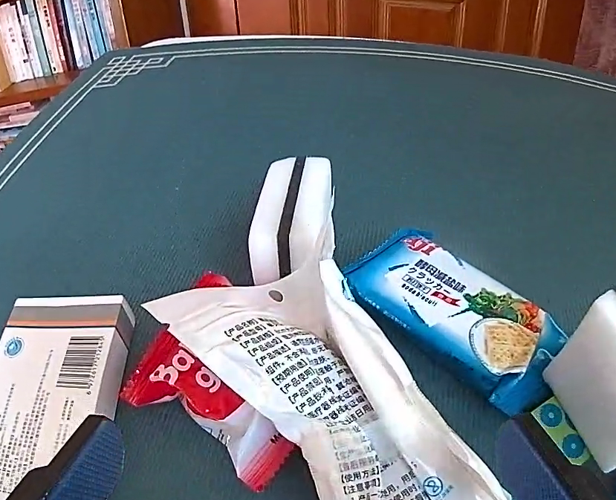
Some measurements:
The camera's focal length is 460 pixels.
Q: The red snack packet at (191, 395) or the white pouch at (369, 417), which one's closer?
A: the white pouch
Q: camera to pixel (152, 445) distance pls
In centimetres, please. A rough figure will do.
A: about 16 cm
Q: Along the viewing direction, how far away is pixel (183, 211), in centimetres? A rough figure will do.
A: about 26 cm
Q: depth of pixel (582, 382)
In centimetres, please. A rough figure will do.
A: about 13 cm
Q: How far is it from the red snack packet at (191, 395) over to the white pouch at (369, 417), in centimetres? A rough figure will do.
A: about 7 cm
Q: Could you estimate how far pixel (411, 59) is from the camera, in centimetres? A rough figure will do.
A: about 39 cm
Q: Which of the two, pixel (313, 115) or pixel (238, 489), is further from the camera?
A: pixel (313, 115)
